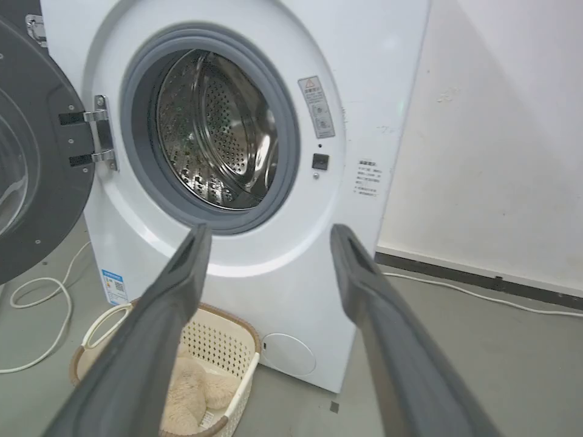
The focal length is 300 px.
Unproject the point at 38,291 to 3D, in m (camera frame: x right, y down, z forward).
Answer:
(-0.741, 0.215, 0.800)

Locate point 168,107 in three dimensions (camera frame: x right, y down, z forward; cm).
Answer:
(-25.2, -22.9, 59.0)

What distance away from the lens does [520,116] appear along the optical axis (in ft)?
2.55

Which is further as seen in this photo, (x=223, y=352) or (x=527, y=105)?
(x=527, y=105)

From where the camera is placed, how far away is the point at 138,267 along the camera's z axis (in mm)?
637

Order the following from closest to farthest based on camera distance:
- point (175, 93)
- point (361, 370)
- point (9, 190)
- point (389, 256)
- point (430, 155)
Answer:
point (9, 190) → point (175, 93) → point (361, 370) → point (430, 155) → point (389, 256)

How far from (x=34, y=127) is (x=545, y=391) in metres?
1.12

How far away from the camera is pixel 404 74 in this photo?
13.35 inches

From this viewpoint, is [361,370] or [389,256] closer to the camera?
[361,370]

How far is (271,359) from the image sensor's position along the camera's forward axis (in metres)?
0.62

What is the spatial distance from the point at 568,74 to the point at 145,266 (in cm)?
105.5

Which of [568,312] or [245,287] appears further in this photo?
[568,312]

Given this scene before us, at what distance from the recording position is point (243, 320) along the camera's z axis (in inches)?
23.13

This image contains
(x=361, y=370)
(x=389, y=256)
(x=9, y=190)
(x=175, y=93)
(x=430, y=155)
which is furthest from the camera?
(x=389, y=256)

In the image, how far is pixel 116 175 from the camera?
56.7cm

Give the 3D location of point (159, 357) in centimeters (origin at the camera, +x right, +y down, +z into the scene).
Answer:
(-3.1, 3.3, 6.9)

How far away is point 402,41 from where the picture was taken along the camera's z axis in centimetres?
32.7

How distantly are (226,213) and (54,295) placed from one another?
63.3cm

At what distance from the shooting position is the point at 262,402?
1.959 feet

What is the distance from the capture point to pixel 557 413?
0.63 meters

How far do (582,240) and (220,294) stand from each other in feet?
3.17

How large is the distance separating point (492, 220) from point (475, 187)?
0.11m

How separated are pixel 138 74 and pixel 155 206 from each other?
0.24 meters
